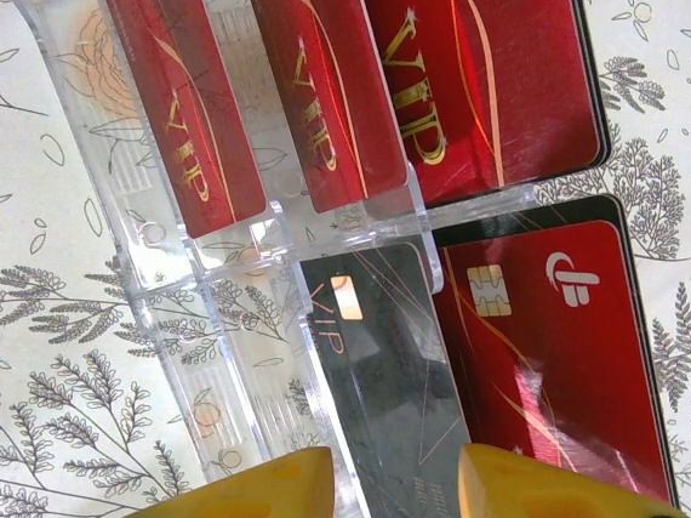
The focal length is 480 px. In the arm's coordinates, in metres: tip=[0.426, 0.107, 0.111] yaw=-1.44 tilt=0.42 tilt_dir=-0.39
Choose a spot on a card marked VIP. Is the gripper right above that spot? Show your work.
Card marked VIP: pixel (486, 278)
Going straight down, the gripper lands at: (375, 425)
Offset right in the picture ≈ 0.019 m
Offset up in the picture ≈ 0.037 m
Picture right, in the arm's axes = (cos(yaw), sin(yaw)) = (cos(-1.44), sin(-1.44)) = (0.130, -0.991)
Picture up, in the arm's axes = (-sin(yaw), cos(yaw)) = (0.991, 0.130)
Move = offset right × picture right + offset up × picture up = 0.019 × (0.130, -0.991) + 0.037 × (0.991, 0.130) = (0.039, -0.014) m
New position = tip + move = (0.426, 0.107) + (0.039, -0.014) = (0.465, 0.093) m
Length of the move = √(0.039² + (-0.014)²) = 0.041 m
Lined up (within 0.02 m)? 0.041 ≥ 0.02, so no
